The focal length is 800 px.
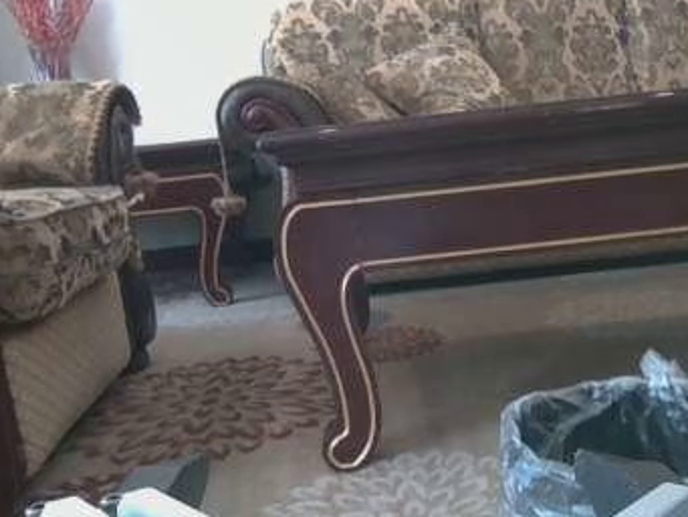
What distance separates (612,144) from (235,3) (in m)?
2.291

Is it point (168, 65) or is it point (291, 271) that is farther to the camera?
point (168, 65)

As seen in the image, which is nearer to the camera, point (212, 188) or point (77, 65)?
point (212, 188)

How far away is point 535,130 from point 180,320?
1477 mm

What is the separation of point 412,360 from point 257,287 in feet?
3.517

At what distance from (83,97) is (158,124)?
4.754 feet

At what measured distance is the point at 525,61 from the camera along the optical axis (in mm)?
2820

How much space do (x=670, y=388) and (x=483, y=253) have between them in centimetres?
45.6

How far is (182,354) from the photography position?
1948 mm

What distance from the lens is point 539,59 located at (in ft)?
9.247

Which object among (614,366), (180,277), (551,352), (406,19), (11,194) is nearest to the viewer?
(11,194)

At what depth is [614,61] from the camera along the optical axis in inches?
111.28

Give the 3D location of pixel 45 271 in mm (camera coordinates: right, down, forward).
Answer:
(-447, 20, 1197)

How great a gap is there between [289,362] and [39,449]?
66.8 centimetres

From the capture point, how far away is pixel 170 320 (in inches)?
91.99

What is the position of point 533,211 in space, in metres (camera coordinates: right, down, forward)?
(0.271, -0.067, 1.136)

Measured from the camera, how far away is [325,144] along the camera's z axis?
107.8 centimetres

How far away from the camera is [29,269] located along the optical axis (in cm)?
117.0

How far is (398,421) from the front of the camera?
137.4 cm

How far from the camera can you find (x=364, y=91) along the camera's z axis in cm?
247.2

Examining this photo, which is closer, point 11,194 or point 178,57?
point 11,194

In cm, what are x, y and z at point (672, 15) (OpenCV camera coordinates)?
(115.2, -85.0, 278.6)

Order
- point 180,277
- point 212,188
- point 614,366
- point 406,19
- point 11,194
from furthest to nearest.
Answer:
point 180,277 → point 406,19 → point 212,188 → point 614,366 → point 11,194
